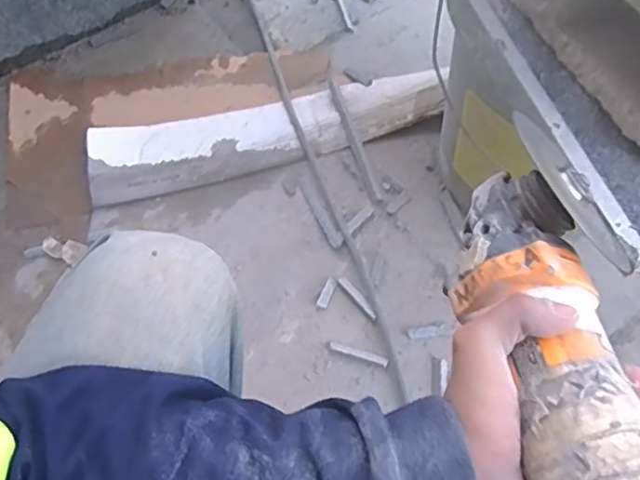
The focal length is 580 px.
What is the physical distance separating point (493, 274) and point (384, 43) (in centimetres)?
70.1

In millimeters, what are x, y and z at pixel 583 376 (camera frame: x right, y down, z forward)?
(120, 62, 271)

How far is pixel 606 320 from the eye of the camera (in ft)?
2.26

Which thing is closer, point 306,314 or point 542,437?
point 542,437

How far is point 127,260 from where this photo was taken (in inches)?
12.53

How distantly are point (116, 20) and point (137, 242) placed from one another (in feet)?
2.51

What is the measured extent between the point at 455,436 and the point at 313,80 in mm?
699

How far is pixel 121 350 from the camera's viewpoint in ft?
1.01

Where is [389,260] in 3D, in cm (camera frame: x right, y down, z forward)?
(8.6, 2.5, 73.0)

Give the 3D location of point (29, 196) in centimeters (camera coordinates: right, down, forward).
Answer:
(-40.4, -6.1, 79.1)

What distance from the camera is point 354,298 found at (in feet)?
2.31

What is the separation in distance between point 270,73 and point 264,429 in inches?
27.98

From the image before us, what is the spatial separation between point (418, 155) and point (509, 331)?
0.55 metres

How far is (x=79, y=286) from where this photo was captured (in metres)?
0.32

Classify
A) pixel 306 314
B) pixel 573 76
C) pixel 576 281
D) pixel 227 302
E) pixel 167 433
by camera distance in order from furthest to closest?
1. pixel 306 314
2. pixel 573 76
3. pixel 227 302
4. pixel 576 281
5. pixel 167 433

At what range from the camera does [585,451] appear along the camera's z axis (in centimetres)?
25.4

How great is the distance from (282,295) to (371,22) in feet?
1.67

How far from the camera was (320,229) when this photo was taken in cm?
75.4

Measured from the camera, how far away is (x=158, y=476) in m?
0.25

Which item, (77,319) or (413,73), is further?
(413,73)

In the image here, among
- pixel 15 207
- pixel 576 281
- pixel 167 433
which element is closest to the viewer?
pixel 167 433

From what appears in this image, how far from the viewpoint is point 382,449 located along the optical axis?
0.857 feet

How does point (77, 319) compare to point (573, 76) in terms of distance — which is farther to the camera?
point (573, 76)
